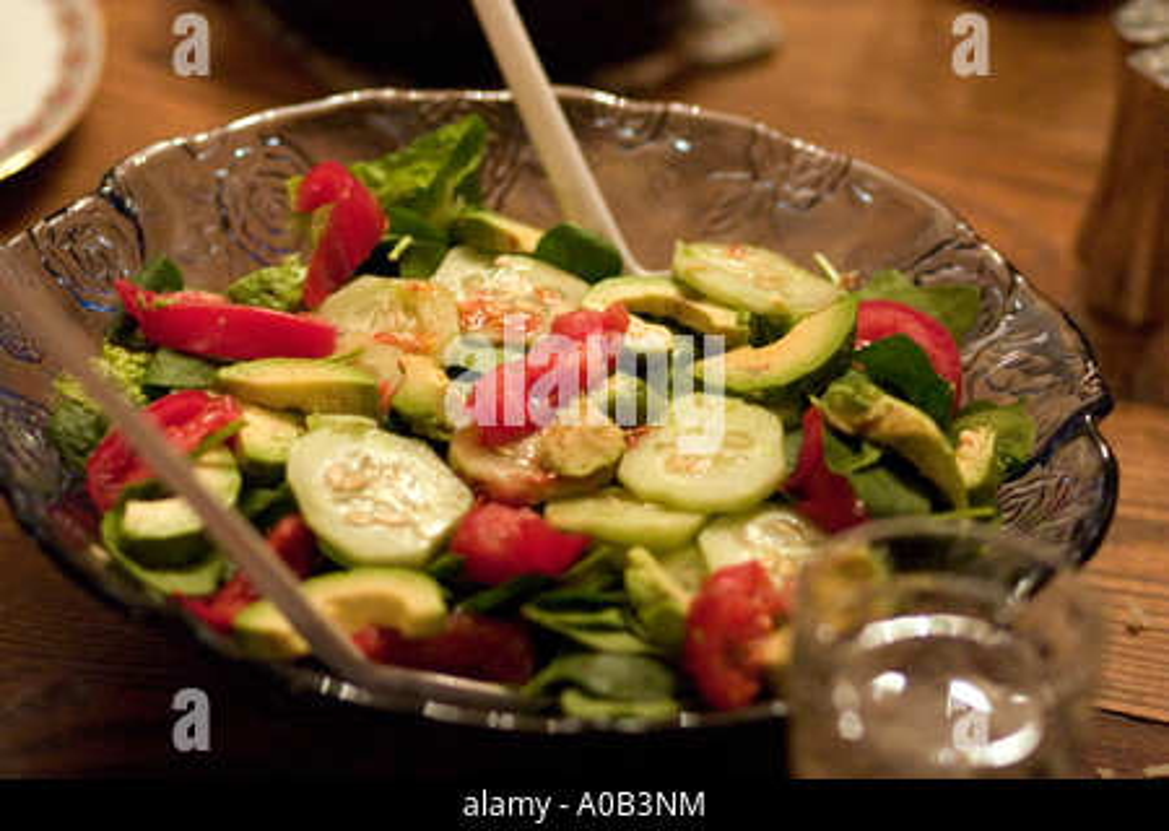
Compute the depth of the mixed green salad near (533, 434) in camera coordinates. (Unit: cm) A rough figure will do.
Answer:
approx. 58 cm
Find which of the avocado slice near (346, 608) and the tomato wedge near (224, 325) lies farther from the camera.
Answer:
the tomato wedge
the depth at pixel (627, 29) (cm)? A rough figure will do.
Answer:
approx. 93 cm
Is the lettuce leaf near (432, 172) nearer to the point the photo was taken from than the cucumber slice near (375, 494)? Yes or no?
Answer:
no
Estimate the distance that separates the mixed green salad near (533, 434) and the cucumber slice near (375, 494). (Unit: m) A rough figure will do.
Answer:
approx. 0.05 m
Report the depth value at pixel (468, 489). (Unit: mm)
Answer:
approx. 562 mm
